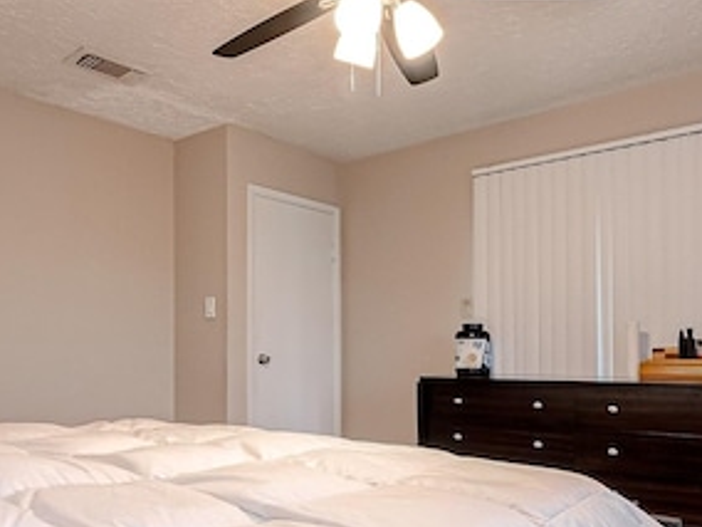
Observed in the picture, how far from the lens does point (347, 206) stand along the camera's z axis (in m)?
4.81

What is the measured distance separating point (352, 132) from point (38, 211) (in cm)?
183

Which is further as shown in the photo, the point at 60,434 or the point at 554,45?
the point at 554,45

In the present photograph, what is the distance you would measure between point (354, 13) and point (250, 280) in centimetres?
223

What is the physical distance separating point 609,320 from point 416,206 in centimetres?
143

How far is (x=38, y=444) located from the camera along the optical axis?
181 cm

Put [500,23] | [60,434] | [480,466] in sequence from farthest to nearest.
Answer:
[500,23], [60,434], [480,466]

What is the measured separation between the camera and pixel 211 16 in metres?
2.89

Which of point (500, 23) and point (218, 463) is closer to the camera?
point (218, 463)

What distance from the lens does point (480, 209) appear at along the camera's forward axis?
410 centimetres

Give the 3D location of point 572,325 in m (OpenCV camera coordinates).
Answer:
(1.16, 0.34, 3.66)

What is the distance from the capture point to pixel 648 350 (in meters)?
3.40

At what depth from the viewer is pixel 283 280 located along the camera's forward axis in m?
4.33

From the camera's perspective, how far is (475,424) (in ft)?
11.2

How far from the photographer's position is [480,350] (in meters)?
3.75

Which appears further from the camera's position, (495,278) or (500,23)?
(495,278)

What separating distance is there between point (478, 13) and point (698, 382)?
1.74 metres

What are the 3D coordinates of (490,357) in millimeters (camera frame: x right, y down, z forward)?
(776, 541, 3857)

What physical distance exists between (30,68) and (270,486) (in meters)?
2.85

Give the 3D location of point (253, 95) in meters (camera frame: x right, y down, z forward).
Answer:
(-0.51, -0.85, 3.71)

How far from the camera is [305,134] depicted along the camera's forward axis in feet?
14.1

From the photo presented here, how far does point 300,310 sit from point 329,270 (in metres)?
0.41

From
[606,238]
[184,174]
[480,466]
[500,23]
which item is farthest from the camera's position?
[184,174]
